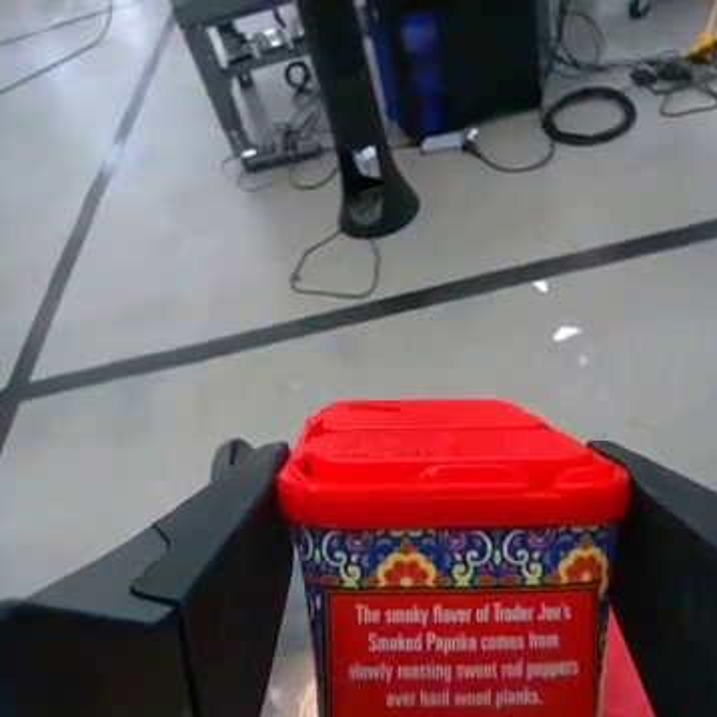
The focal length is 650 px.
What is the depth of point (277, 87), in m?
2.66
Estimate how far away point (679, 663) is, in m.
0.08
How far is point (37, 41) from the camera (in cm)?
384.8
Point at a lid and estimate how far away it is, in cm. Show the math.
Position in the image: (433, 473)
Opposite edges: (287, 464), (617, 464)
Size in pixels = 617 − 287 = 330 px
Actual size ≈ 4.3 cm
Depth = focal length × actual size / size in pixels = 650 × 4.3 / 330 = 8.5 cm
